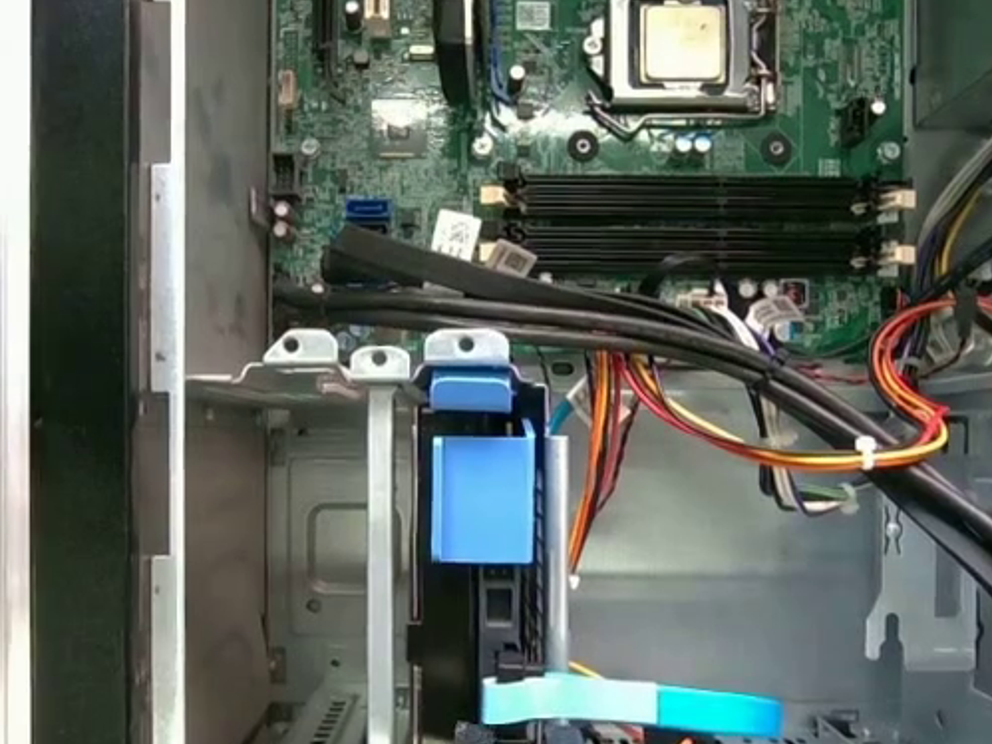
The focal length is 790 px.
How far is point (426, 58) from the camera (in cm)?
30.1
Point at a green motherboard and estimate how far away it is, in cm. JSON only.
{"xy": [374, 88], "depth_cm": 30.4}
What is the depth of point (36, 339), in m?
0.145
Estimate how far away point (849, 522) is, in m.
0.321
